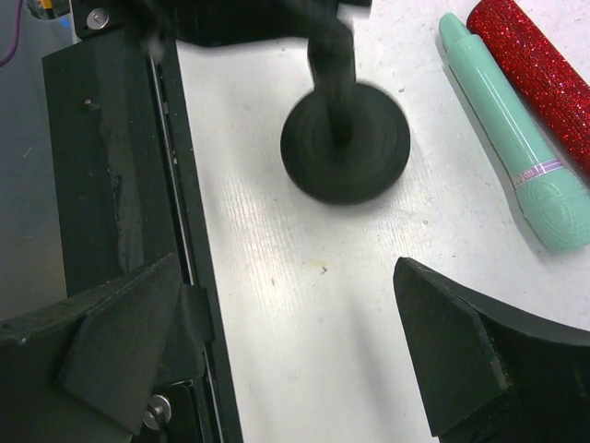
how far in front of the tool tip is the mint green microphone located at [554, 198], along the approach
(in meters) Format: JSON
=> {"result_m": 0.108}
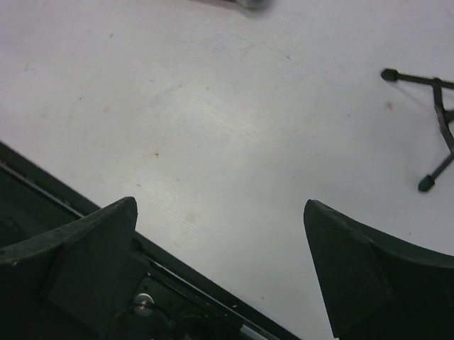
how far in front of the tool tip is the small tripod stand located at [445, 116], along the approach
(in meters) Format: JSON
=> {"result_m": 0.182}
